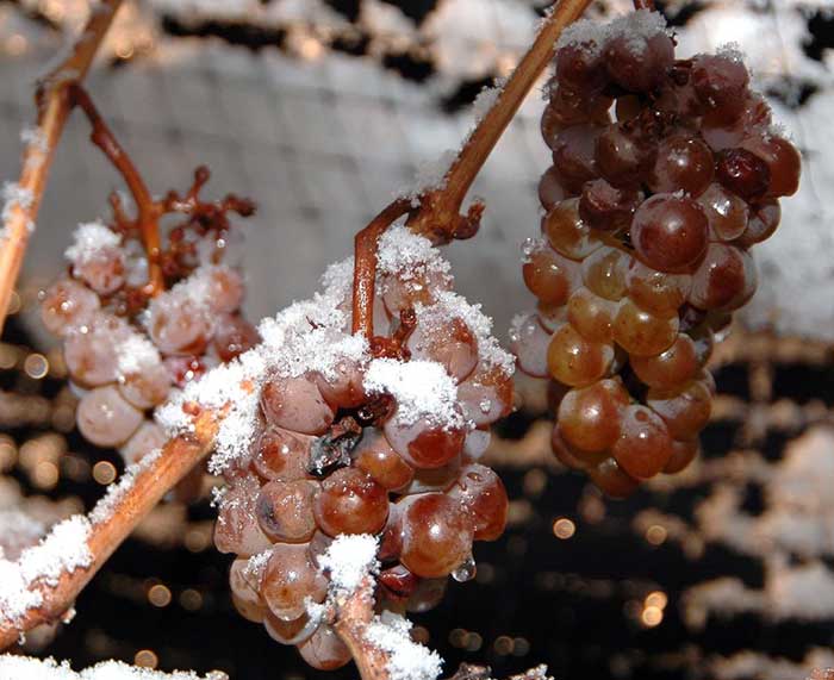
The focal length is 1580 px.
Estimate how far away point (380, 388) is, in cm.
25.9
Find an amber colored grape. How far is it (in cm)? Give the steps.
Location: (435, 534)
Edge pixels: (434, 493), (436, 576)
Apparent size = sqrt((436 - 434)**2 + (576 - 493)**2) = 83 px
True size ~ 1.4 cm
Distance = focal length * true size / apparent size = 1580 * 1.4 / 83 = 26.7 cm
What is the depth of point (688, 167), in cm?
28.1
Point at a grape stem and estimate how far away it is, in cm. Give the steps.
Location: (132, 182)
Edge pixels: (75, 82), (163, 289)
Apparent size = sqrt((163 - 75)**2 + (289 - 82)**2) = 225 px
True size ~ 4.8 cm
Distance = focal length * true size / apparent size = 1580 * 4.8 / 225 = 33.7 cm
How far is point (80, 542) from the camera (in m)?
0.288
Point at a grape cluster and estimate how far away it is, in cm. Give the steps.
Location: (645, 242)
Edge pixels: (612, 496), (659, 17)
Apparent size = sqrt((659 - 612)**2 + (496 - 17)**2) = 481 px
True size ~ 8.9 cm
Distance = focal length * true size / apparent size = 1580 * 8.9 / 481 = 29.2 cm
